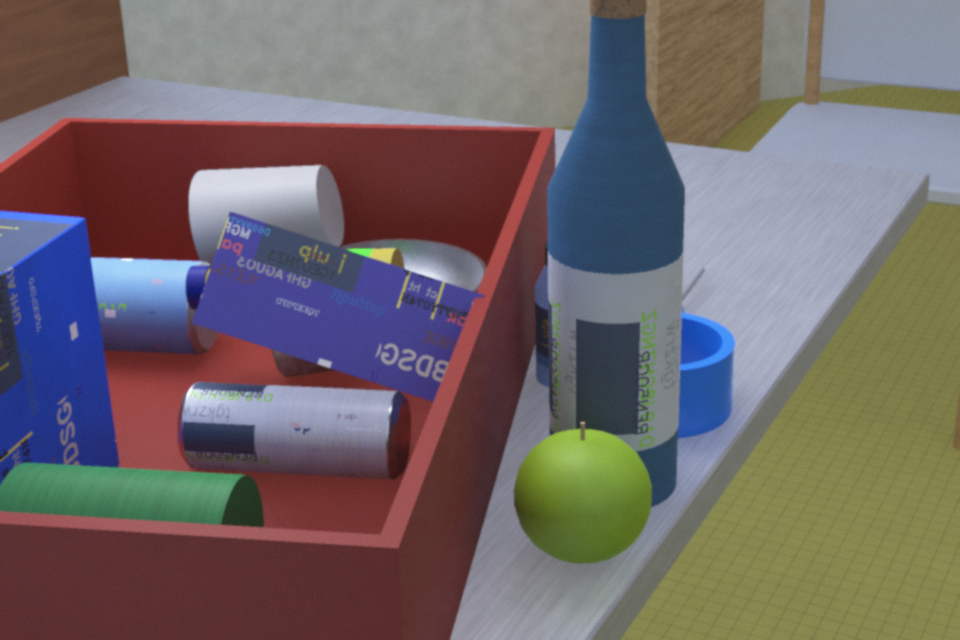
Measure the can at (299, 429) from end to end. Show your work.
Real size ~ 13.8 cm
Opposite edges: (178, 423), (410, 436)
Size in the image = sqrt((410 - 178)**2 + (436 - 423)**2) = 232 px
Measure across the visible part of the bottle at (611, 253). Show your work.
Real size ~ 7.4 cm
Opposite edges: (548, 253), (682, 253)
Size in the image = 682 - 548 = 134 px
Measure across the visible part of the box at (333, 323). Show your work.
Real size ~ 6.7 cm
Opposite edges: (320, 364), (356, 253)
Size in the image = sqrt((356 - 320)**2 + (364 - 253)**2) = 117 px
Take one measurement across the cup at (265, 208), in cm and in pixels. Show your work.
Real size ~ 11.5 cm
Opposite edges: (190, 219), (339, 198)
Size in the image = sqrt((339 - 190)**2 + (219 - 198)**2) = 150 px
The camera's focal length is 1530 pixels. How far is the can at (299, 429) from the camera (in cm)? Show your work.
Depth = focal length * real size / size in the image = 1530 * 13.8 / 232 = 91.0 cm
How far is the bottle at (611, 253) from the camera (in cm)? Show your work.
Depth = focal length * real size / size in the image = 1530 * 7.4 / 134 = 84.5 cm
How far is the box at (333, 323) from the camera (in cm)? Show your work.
Depth = focal length * real size / size in the image = 1530 * 6.7 / 117 = 87.6 cm
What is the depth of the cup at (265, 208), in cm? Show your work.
Depth = focal length * real size / size in the image = 1530 * 11.5 / 150 = 117.3 cm
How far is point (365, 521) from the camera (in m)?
0.883
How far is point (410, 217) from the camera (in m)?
1.220
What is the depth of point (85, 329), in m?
0.892
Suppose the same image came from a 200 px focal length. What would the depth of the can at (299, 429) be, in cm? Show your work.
Depth = focal length * real size / size in the image = 200 * 13.8 / 232 = 11.9 cm
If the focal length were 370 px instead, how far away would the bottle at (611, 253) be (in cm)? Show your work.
Depth = focal length * real size / size in the image = 370 * 7.4 / 134 = 20.4 cm
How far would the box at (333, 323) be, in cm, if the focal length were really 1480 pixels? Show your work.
Depth = focal length * real size / size in the image = 1480 * 6.7 / 117 = 84.8 cm
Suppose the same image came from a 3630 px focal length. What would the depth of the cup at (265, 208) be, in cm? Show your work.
Depth = focal length * real size / size in the image = 3630 * 11.5 / 150 = 278.3 cm
